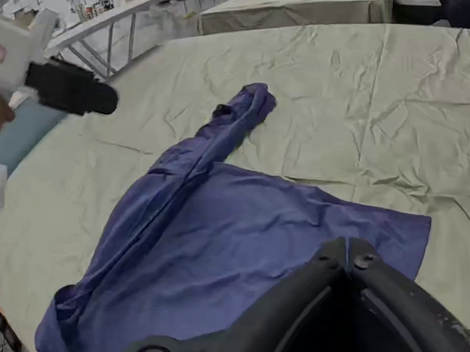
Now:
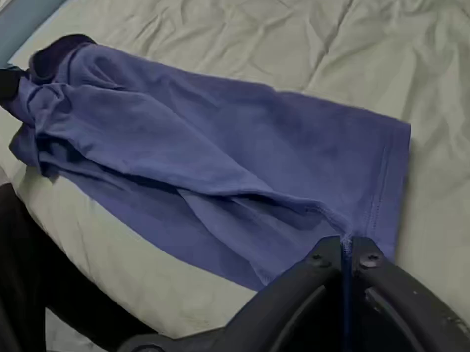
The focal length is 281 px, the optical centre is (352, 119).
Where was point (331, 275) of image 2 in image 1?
on the gripper
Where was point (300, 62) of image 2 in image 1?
hidden
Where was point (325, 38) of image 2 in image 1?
hidden
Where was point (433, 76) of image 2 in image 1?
hidden
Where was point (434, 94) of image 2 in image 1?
hidden
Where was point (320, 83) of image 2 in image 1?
hidden
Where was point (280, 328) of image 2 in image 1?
on the gripper
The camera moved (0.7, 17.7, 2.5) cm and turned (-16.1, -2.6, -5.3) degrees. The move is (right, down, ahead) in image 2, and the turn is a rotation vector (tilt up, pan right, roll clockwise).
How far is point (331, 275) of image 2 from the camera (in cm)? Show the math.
Match in image 1: it moves with the camera, so can't triangulate
Estimated depth ~ 7.8 cm
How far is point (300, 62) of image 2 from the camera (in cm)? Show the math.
Match in image 1: hidden, so can't triangulate
Estimated depth ~ 28.2 cm
